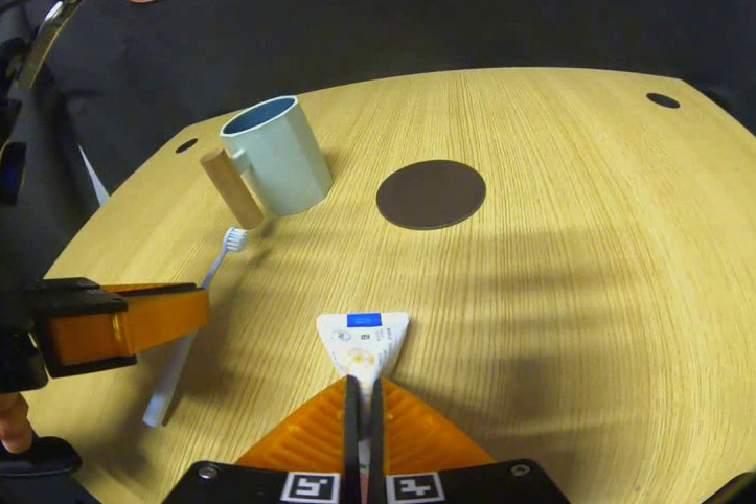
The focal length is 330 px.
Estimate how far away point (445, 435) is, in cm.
9.3
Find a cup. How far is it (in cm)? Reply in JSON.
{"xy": [266, 136], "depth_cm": 24.8}
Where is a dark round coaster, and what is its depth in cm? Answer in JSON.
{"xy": [433, 193], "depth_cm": 27.7}
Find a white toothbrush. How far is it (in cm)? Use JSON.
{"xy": [233, 241], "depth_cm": 25.1}
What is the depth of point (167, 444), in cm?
17.0
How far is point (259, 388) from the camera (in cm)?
19.3
